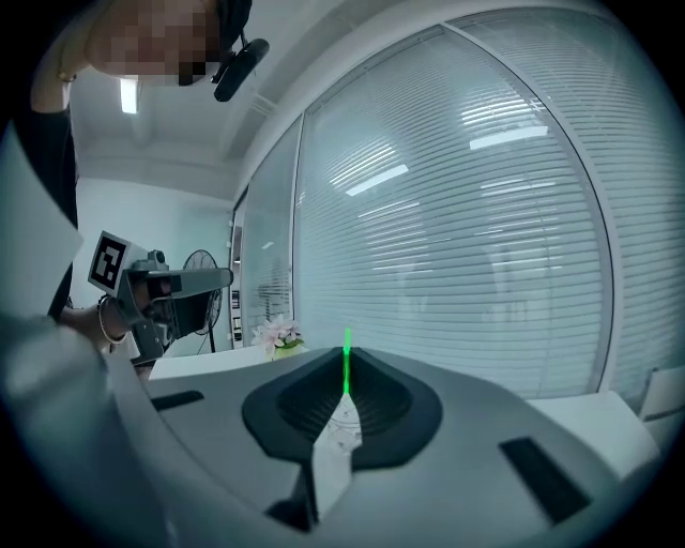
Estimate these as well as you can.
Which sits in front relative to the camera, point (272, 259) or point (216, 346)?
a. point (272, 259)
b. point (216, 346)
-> a. point (272, 259)
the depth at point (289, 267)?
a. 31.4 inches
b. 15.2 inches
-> a. 31.4 inches
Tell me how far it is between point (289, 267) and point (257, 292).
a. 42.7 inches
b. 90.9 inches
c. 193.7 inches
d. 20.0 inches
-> d. 20.0 inches
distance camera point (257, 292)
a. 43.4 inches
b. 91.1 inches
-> a. 43.4 inches
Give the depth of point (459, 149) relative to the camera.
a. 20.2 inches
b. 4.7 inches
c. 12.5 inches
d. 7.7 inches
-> c. 12.5 inches
